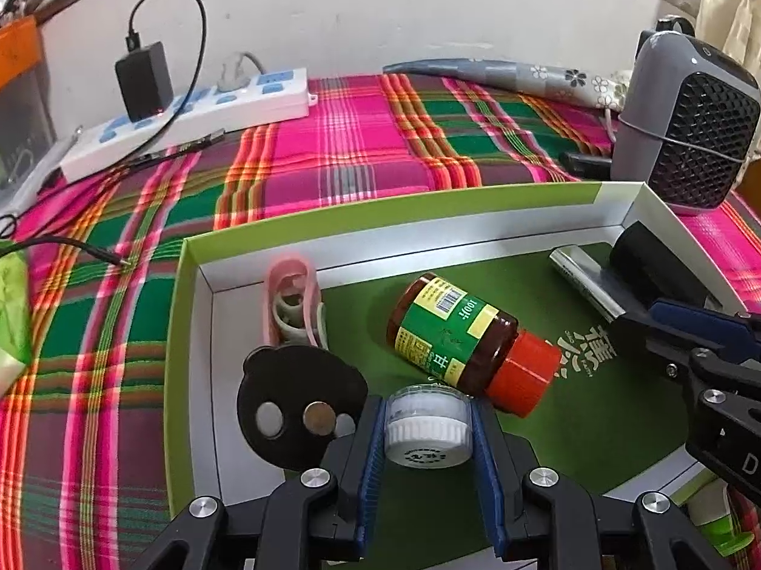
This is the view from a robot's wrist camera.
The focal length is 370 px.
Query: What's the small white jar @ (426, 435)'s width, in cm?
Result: Around 2.5 cm.
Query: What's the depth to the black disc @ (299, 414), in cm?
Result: Around 10.4 cm.
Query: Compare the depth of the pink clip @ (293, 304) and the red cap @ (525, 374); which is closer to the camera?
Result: The red cap.
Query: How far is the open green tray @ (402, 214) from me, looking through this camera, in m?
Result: Around 0.156 m.
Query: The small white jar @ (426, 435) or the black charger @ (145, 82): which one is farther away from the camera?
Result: The black charger.
